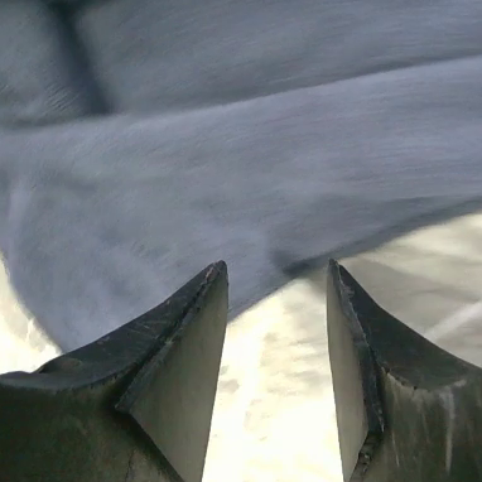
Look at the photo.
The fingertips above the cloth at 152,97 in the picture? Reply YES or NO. NO
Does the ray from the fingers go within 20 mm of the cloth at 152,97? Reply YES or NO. NO
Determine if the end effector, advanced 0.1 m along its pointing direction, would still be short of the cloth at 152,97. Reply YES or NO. NO
